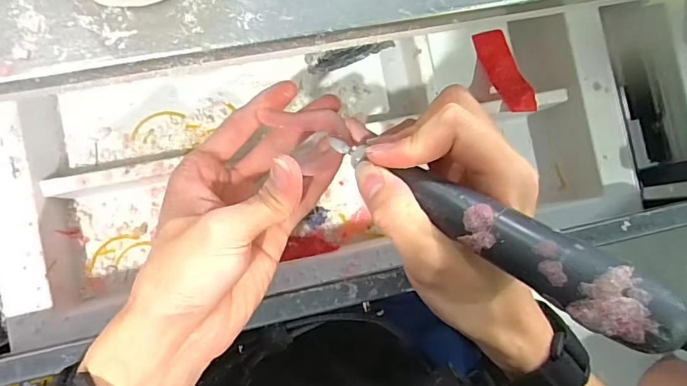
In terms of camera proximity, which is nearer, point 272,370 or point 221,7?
point 221,7

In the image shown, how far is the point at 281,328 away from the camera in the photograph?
0.927 feet

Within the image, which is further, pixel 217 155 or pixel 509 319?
pixel 217 155

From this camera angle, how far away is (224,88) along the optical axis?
351mm

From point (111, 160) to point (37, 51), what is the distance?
17.5 cm

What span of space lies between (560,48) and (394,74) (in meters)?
0.131

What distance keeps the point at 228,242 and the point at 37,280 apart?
0.543 feet

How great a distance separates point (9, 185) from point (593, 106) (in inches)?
16.12

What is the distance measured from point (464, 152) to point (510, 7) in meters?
0.069

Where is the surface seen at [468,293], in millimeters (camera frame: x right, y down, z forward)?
(57, 46, 211)

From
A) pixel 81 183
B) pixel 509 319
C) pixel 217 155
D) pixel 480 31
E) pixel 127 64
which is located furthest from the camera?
pixel 480 31

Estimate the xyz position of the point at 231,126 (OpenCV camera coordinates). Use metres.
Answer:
(-0.064, -0.038, 0.262)

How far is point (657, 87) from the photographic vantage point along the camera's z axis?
0.377 meters

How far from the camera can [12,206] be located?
0.292 m

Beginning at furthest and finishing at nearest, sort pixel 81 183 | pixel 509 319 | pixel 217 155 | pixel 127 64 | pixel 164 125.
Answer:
pixel 164 125 > pixel 81 183 > pixel 217 155 > pixel 509 319 > pixel 127 64

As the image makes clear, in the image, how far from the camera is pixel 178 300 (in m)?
0.209

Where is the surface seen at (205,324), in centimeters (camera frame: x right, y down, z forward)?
(-6.7, 6.4, 22.4)

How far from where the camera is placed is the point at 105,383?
0.215 metres

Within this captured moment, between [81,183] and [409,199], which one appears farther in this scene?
[81,183]

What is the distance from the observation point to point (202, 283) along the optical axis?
20.7cm

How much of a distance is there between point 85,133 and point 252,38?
213 millimetres

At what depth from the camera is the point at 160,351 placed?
8.54 inches

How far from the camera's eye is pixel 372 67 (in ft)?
1.205
